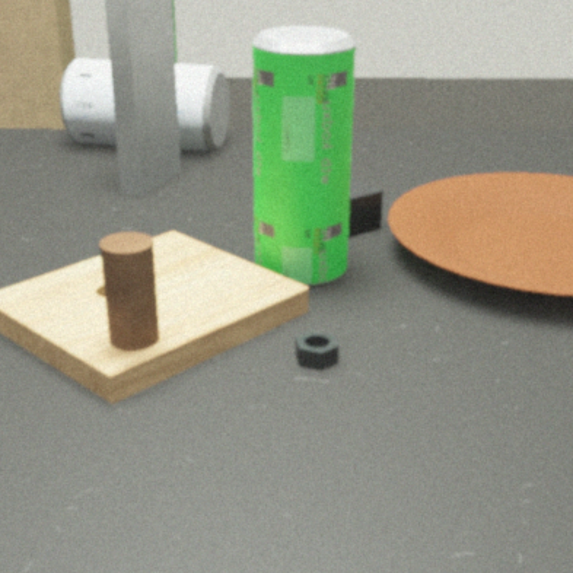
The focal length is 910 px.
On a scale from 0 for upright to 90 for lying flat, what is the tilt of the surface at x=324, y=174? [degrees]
0 degrees
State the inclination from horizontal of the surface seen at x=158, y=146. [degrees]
90 degrees
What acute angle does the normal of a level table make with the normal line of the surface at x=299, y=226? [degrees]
90 degrees
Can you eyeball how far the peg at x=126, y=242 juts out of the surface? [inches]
1.9 in
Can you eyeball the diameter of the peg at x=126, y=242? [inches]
0.9 in
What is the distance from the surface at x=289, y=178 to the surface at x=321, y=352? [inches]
4.1 in
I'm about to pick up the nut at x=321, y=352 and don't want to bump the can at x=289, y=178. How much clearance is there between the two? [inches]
2.5 in
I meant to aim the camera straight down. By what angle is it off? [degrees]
65 degrees
